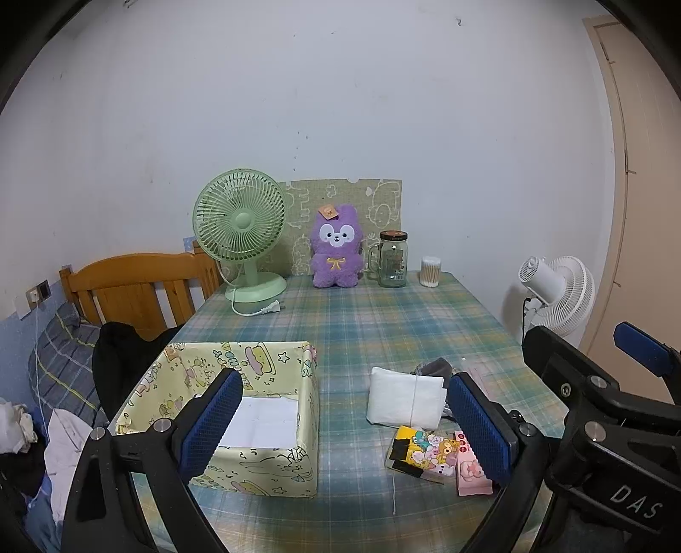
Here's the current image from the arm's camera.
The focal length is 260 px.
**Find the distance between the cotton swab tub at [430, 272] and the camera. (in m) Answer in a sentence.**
Looking through the camera, the cotton swab tub at [430, 272] is about 0.669 meters away.

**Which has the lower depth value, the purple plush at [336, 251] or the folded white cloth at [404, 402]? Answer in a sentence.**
Depth-wise, of the purple plush at [336, 251] and the folded white cloth at [404, 402], the nearer is the folded white cloth.

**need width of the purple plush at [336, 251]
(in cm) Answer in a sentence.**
The physical width of the purple plush at [336, 251] comes out to 13.2 centimeters.

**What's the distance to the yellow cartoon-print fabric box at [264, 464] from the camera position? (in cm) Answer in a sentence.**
The yellow cartoon-print fabric box at [264, 464] sits 16.8 centimeters from the camera.

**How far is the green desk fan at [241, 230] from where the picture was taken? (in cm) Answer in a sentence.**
Measured from the camera, the green desk fan at [241, 230] is 51.2 centimeters away.

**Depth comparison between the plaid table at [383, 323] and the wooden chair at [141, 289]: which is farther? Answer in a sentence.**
Of the plaid table at [383, 323] and the wooden chair at [141, 289], the more distant from the viewpoint is the wooden chair.

